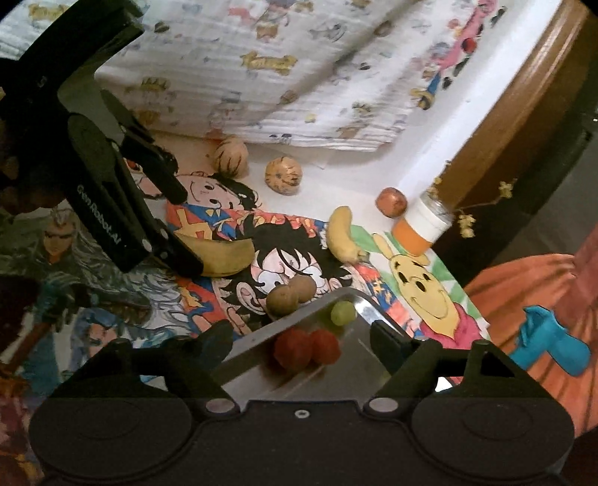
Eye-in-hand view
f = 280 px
The horizontal direction the metal tray at x=250, y=373 must move in the image to reach the green grape is right.
toward the metal tray at x=250, y=373, the camera-relative depth direction for the banana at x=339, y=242: closer
Measured along the camera's axes, the move that sends the small round brown fruit at x=306, y=287 to where the banana at x=339, y=242 is comes to 4 centimeters to the right, 5 centimeters up and 8 centimeters forward.
Vertical direction of the small round brown fruit at x=306, y=287 from the metal tray at x=250, y=373 in the frame: up
